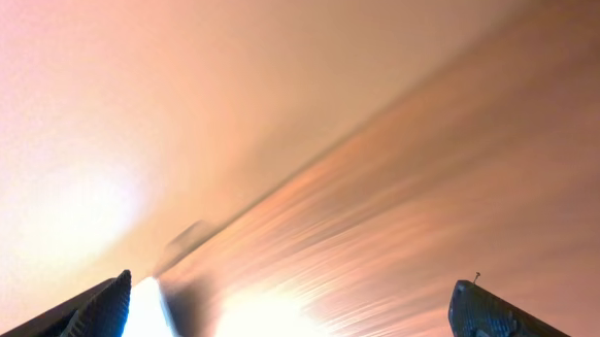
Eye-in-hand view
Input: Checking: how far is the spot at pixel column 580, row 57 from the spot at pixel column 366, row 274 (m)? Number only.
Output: 0.32
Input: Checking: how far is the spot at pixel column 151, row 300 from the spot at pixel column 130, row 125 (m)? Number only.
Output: 0.28
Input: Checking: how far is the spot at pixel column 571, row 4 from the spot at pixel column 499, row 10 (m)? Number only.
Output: 0.07
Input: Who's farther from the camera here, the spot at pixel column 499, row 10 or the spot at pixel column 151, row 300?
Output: spot at pixel column 151, row 300
